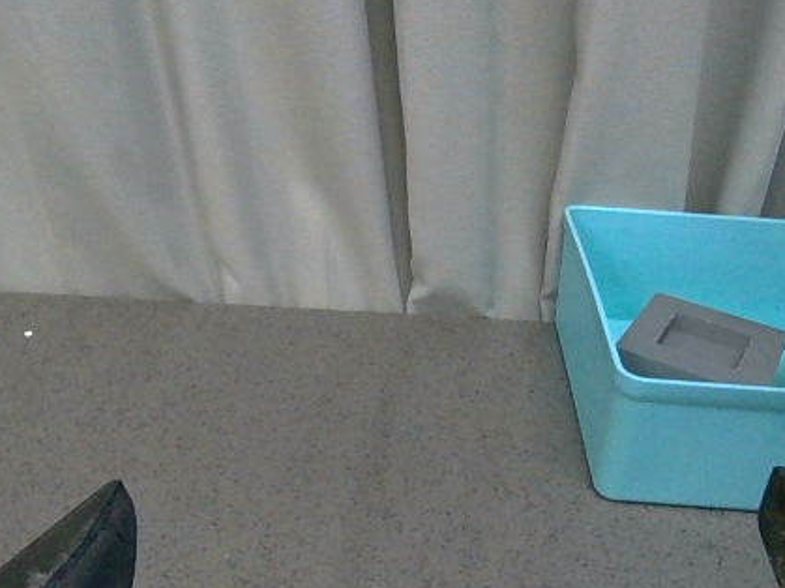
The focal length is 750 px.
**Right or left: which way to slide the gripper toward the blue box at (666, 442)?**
right

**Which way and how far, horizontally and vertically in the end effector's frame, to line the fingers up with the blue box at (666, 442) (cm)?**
16.5 to the right; 19.2 down

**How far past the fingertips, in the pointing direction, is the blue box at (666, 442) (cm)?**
27.5

